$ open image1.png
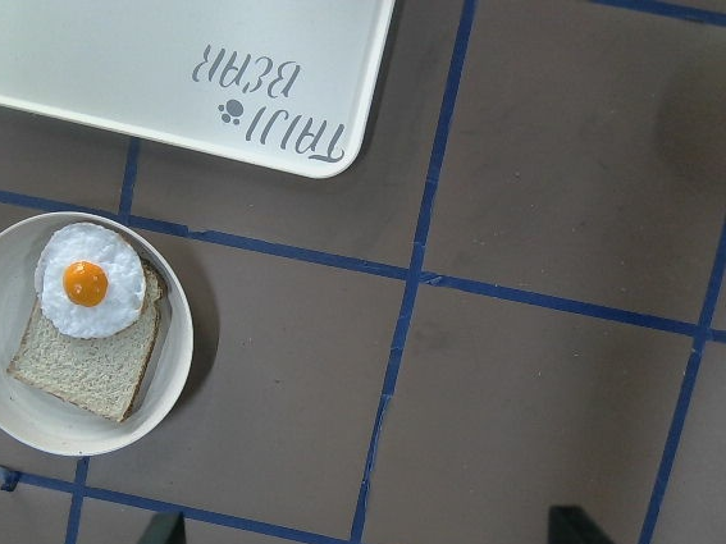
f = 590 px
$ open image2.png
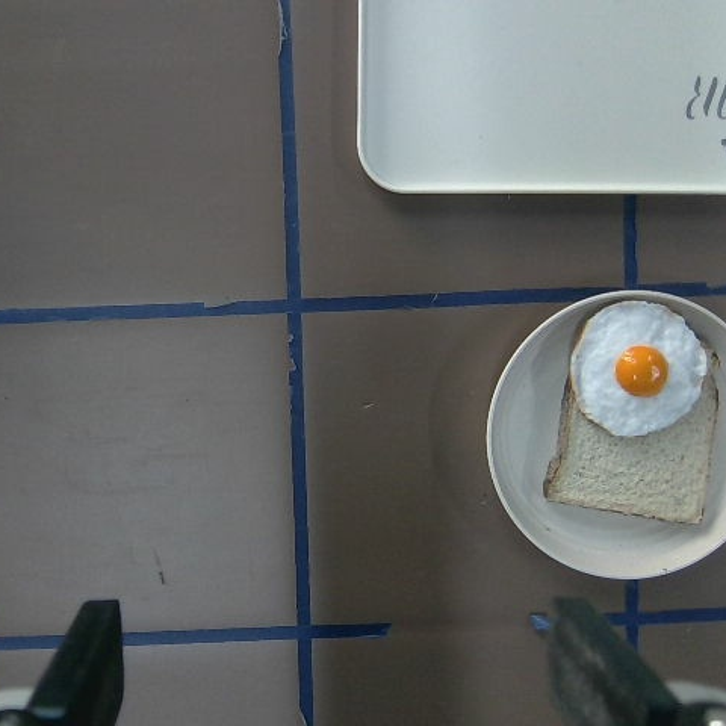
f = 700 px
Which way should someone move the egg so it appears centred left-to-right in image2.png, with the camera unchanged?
Left

